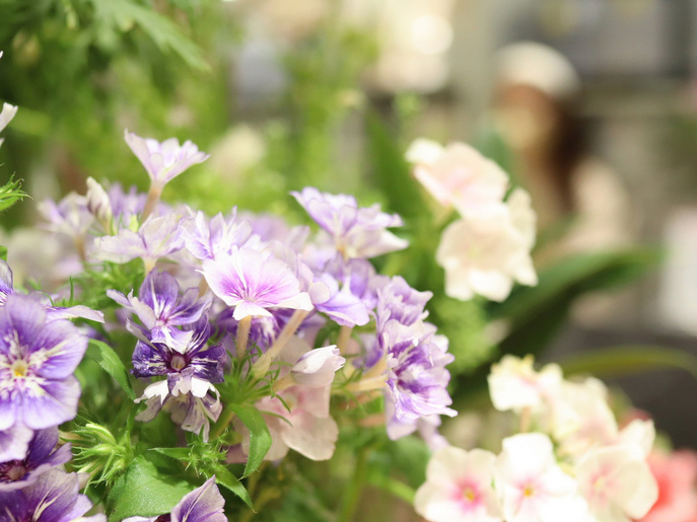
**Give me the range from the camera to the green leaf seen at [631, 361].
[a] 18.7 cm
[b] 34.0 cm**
[b] 34.0 cm

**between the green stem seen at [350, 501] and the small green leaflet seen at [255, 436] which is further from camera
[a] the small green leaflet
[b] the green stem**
[b] the green stem

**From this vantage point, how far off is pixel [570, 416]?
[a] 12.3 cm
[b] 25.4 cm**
[b] 25.4 cm

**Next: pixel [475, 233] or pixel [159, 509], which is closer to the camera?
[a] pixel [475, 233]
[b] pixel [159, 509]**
[b] pixel [159, 509]

